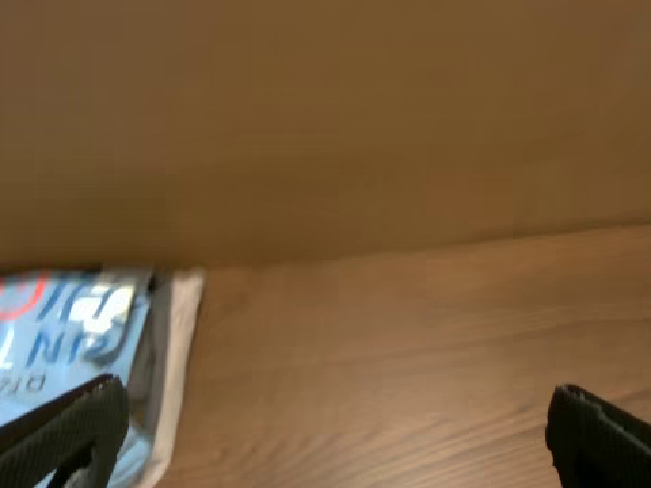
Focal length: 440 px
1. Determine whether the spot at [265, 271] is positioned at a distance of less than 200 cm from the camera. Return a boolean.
True
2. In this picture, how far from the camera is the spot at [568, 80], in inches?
18.4 in from the camera.
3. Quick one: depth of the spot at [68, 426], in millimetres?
Depth: 77 mm.
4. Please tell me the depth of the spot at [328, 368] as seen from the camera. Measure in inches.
Close to 22.1 in.
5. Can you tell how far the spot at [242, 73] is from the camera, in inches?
Its depth is about 16.2 in.
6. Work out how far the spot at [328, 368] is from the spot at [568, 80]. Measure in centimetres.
Around 43.6 cm, point to point.
